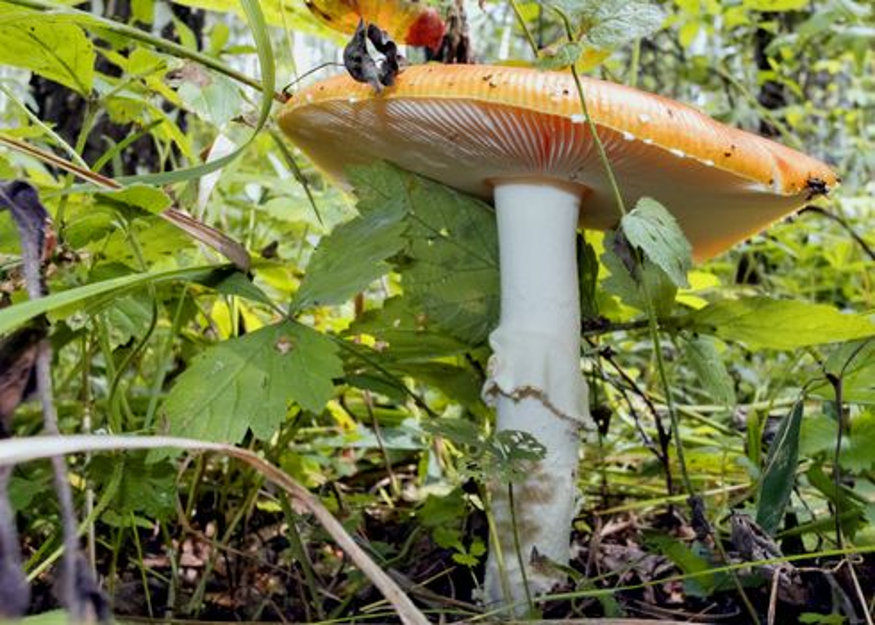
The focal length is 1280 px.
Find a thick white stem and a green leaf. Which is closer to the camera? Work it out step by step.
Thick white stem: pixel (534, 381), depth ≈ 35.8 cm
Green leaf: pixel (252, 383), depth ≈ 30.4 cm
Comparison: 30.4 < 35.8
Closer: green leaf
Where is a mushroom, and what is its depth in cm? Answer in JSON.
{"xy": [541, 225], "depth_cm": 36.6}
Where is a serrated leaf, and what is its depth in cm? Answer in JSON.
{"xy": [452, 259], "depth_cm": 36.9}
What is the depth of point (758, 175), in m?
0.33
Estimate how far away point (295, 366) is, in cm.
30.6
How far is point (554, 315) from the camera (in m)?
0.36
